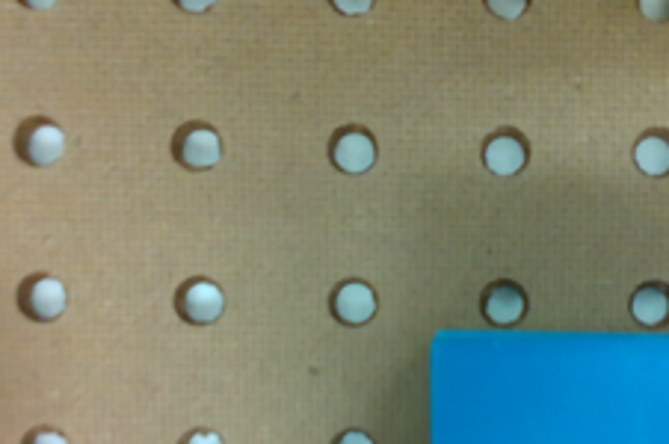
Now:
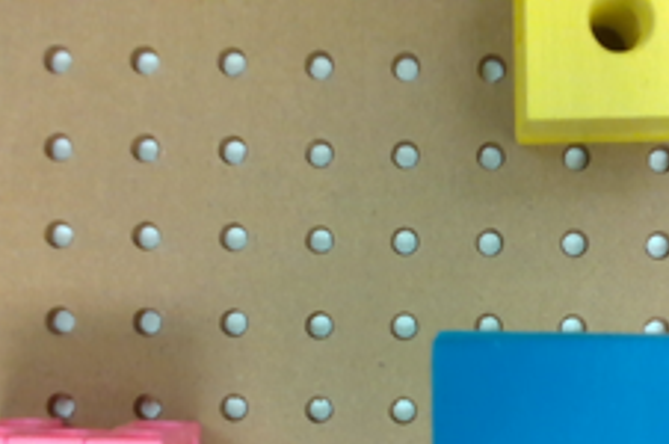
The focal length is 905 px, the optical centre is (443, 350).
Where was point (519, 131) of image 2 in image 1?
out of view
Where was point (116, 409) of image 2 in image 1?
out of view
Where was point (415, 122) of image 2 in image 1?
out of view
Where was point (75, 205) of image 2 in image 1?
out of view
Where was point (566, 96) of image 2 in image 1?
out of view
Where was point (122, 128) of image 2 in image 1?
out of view
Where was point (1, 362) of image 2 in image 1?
out of view
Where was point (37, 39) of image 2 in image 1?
out of view
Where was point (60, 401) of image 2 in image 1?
out of view
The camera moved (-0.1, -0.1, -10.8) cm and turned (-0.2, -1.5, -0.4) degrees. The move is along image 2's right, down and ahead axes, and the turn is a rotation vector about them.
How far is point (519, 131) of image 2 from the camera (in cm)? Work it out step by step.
In image 1: out of view, so can't triangulate
Depth by eye ≈ 25.7 cm
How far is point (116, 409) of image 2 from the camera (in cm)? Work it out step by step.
In image 1: out of view, so can't triangulate
Depth by eye ≈ 27.0 cm
